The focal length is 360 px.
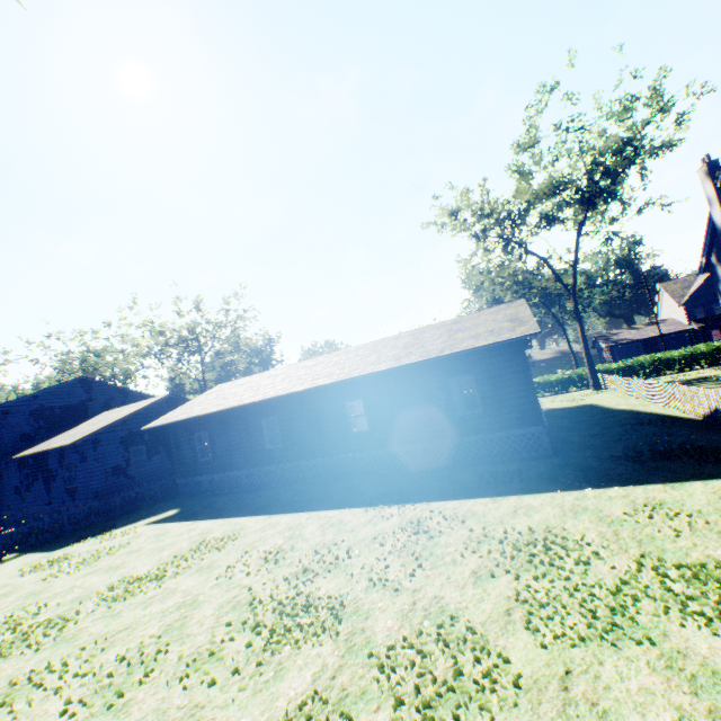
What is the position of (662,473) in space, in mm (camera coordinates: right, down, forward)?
(7814, 2925, 9312)

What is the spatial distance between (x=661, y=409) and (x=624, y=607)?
649 inches

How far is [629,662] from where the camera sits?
4.05 meters

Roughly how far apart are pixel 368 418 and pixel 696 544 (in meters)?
11.8

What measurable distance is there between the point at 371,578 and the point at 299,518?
574 centimetres

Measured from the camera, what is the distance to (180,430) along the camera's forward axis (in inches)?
848

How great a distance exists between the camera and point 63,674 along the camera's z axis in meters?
6.05

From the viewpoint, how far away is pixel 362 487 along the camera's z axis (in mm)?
14695

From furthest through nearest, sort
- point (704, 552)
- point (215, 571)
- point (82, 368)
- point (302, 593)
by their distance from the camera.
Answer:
1. point (82, 368)
2. point (215, 571)
3. point (302, 593)
4. point (704, 552)

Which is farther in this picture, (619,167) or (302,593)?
(619,167)

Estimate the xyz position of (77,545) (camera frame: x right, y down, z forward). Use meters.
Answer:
(-11.94, 7.81, 15.20)

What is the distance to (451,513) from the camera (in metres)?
9.75

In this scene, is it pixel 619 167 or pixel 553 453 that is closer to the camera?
pixel 553 453

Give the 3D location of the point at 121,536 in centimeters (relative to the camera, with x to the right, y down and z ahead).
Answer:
(-1004, 739, 1512)

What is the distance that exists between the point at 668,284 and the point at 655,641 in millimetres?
69700

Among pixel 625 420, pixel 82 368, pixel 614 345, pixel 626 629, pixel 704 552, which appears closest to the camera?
pixel 626 629

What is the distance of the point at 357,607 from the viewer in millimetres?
6266

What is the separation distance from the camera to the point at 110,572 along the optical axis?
10.9m

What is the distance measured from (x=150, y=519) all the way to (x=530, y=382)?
18.2 meters

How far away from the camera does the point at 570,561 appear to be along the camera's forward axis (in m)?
6.27

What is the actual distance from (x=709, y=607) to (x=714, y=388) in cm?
2154

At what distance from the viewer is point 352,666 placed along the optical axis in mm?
4910

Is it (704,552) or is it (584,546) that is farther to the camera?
(584,546)
